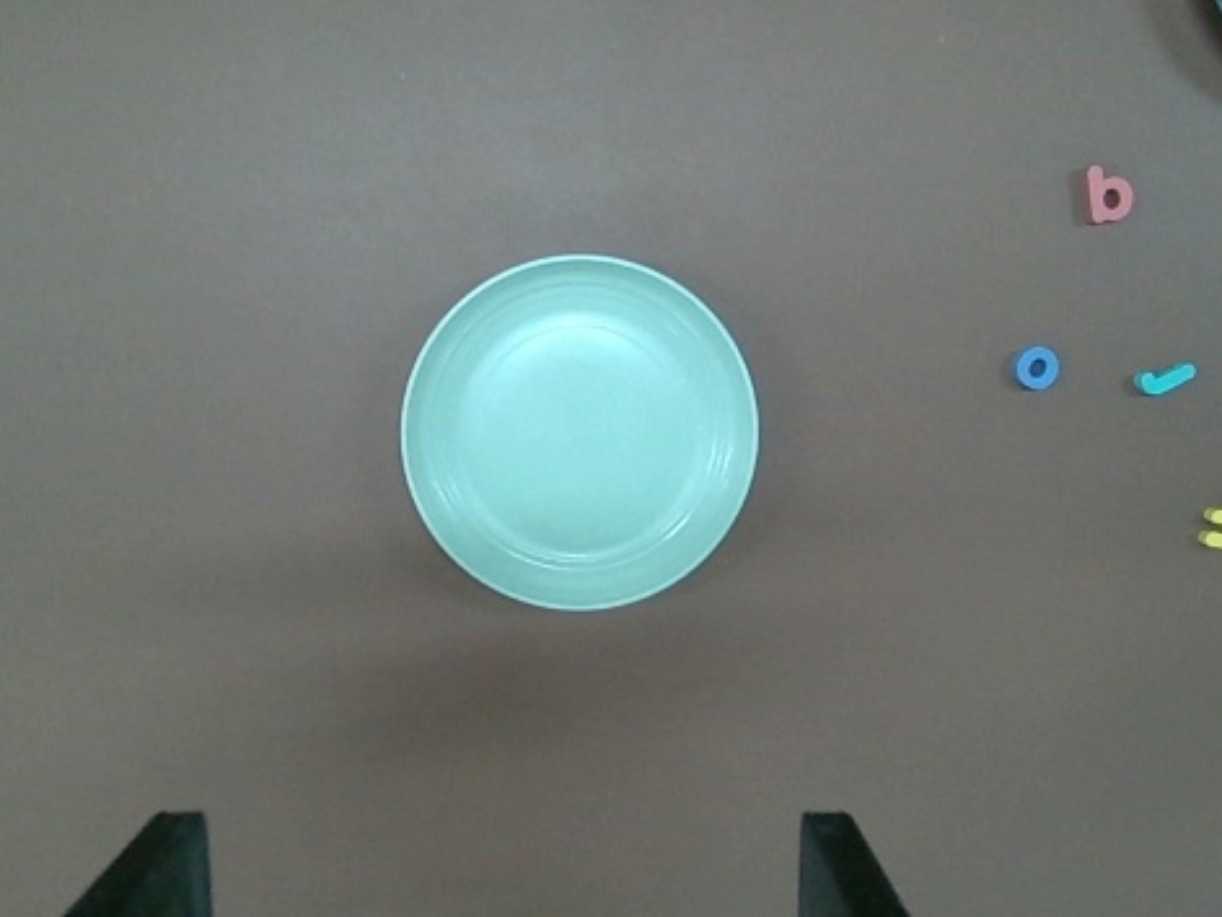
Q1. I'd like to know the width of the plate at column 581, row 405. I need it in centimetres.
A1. 19.6 centimetres, roughly.

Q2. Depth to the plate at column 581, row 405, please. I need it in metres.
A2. Approximately 0.573 metres.

